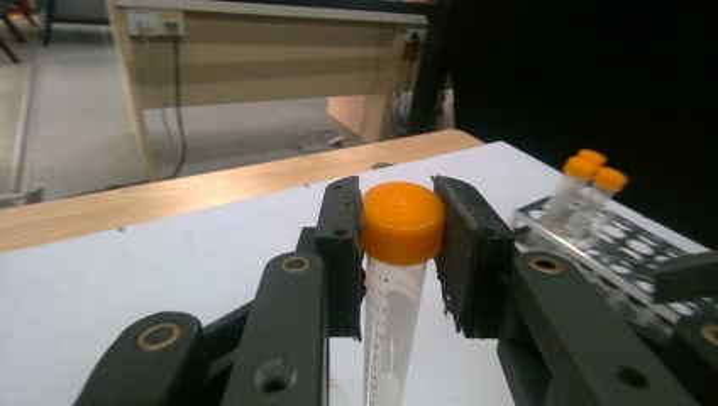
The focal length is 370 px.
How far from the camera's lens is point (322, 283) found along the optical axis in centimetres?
6.6

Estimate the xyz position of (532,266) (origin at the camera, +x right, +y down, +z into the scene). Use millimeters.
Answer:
(33, 12, 70)

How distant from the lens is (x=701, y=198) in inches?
34.97

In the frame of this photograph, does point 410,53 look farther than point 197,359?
Yes

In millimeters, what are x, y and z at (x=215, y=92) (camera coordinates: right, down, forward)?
(-570, -445, 1463)

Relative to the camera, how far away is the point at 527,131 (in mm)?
1277

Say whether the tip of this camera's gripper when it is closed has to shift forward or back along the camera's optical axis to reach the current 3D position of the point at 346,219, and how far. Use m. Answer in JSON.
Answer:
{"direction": "back", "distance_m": 0.030}

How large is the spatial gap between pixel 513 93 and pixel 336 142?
3.474ft

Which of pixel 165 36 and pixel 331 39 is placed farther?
pixel 331 39

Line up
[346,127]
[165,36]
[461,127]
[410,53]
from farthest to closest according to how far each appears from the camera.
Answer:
1. [346,127]
2. [410,53]
3. [461,127]
4. [165,36]

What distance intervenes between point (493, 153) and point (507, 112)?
82.2cm

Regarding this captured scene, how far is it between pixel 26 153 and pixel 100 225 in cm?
175.8

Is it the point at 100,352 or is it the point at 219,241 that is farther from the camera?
the point at 219,241

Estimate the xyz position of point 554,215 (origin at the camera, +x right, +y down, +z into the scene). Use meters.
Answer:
(0.180, 0.011, 0.337)

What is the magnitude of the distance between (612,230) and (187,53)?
56.41 inches

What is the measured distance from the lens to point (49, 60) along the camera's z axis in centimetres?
261.0

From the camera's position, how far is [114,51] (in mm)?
2984

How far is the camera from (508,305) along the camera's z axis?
7.4cm

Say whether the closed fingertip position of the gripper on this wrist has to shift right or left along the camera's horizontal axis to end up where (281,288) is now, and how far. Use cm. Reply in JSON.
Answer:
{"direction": "left", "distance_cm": 2.3}

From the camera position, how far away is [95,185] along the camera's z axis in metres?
1.508

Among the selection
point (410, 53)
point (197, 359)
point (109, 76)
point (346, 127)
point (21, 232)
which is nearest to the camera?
point (197, 359)

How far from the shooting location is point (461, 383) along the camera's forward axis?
267 mm

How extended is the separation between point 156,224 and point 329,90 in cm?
147.2

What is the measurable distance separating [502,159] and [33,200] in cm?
165.1

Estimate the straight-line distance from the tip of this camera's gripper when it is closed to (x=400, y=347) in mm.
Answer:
43

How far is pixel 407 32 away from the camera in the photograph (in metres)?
1.757

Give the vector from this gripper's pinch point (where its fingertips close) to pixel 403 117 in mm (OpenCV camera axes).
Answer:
(227, -454, 1826)
